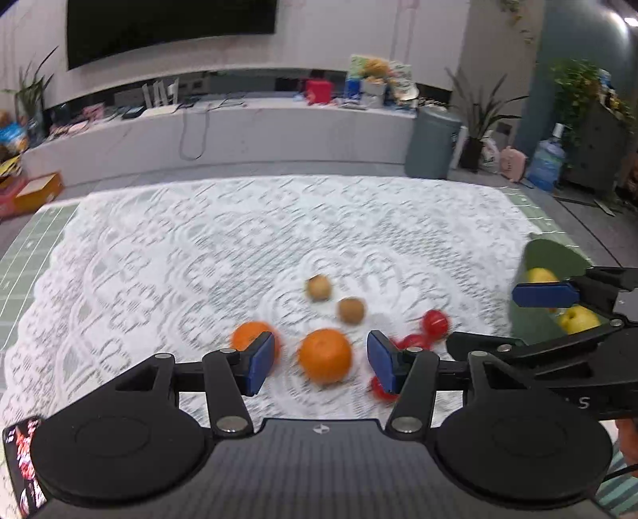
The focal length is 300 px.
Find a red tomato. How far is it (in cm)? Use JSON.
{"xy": [435, 325], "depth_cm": 27.5}
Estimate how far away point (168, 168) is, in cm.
136.9
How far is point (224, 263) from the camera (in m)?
0.341
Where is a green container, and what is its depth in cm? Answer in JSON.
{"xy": [532, 325], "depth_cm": 24.1}
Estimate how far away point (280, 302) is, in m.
0.306
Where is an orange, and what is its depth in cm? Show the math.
Position in the image: (326, 350)
Opposite edges: (325, 329), (325, 384)
Span in pixels = 384 - 329 = 55 px
Real span ≈ 4.6 cm
Depth = focal length * real span / span in pixels = 300 * 4.6 / 55 = 25.1 cm
